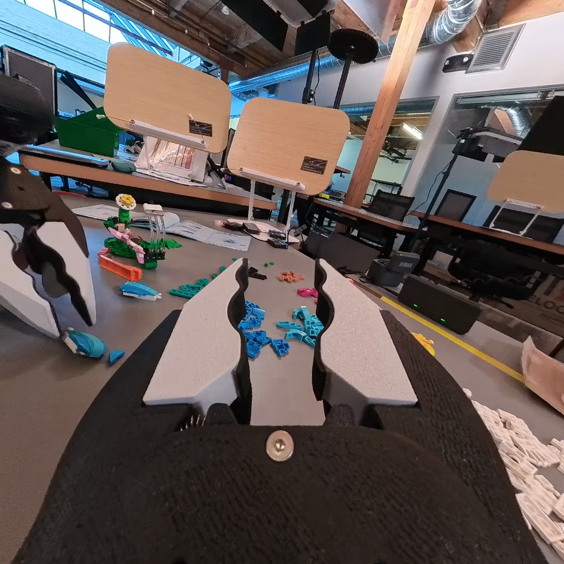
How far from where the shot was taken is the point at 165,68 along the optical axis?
705 millimetres

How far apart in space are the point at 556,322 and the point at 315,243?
3.625 m

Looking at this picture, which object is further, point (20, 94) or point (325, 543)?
point (20, 94)

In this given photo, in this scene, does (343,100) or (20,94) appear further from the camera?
(343,100)

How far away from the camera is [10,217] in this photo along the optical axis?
0.650 feet

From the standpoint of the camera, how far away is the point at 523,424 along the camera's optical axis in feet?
0.777

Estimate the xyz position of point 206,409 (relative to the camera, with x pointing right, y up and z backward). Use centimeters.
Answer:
(-2.1, -3.5, -6.5)

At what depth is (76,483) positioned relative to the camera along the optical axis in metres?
0.048

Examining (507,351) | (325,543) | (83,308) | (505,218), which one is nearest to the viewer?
(325,543)

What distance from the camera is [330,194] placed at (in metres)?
3.866

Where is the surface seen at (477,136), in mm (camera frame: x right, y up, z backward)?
(1063, 791, -1289)

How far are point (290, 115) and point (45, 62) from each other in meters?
1.820

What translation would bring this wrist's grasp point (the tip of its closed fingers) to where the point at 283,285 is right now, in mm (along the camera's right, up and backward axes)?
(3, -19, -271)

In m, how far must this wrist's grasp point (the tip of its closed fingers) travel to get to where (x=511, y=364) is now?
0.427

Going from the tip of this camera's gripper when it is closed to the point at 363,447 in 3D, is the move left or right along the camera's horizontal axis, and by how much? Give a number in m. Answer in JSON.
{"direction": "right", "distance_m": 0.017}

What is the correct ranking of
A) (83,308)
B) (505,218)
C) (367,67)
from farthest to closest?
(367,67) > (505,218) > (83,308)

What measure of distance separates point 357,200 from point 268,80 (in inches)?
155.93

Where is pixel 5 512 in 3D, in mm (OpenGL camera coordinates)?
(-129, -108, -111)

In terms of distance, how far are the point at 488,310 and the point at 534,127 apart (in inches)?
102.92

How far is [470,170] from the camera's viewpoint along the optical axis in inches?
124.38

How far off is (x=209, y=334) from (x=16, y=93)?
21.7 cm

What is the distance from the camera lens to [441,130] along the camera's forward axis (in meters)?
3.330

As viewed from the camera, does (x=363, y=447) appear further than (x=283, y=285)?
No

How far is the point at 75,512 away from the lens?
0.044m

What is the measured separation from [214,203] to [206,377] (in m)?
0.903

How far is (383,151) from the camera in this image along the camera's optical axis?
4.269m

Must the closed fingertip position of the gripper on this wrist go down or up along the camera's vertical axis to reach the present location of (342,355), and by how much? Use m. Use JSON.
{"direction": "down", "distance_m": 0.037}
